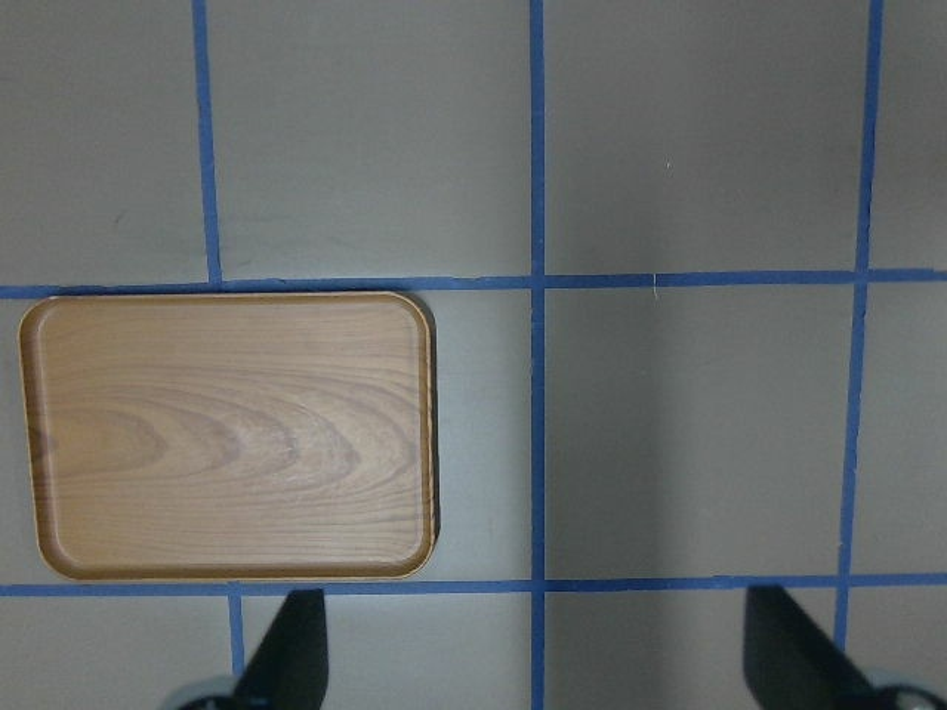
Query: How far away along the pointing direction is the wooden tray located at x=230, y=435 from the gripper fingertips?
Result: 37 cm
Query: Before grasping the wooden tray, does the gripper need to go left? (Y/N)
Result: Y
